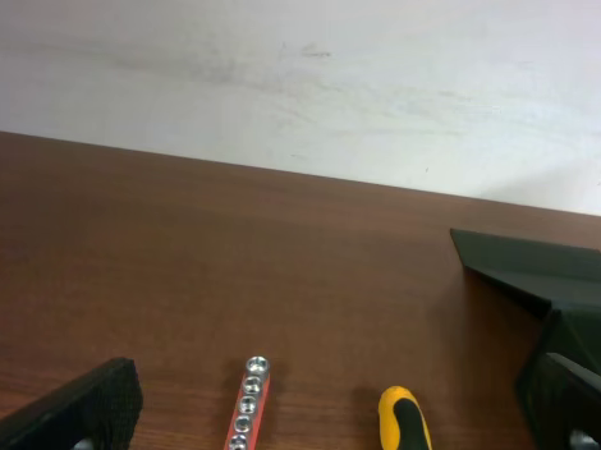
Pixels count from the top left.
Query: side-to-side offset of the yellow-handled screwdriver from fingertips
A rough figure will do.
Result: 4cm right
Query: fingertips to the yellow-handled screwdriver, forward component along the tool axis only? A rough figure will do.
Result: ~10cm
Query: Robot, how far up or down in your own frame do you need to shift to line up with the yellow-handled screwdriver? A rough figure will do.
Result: 14cm down
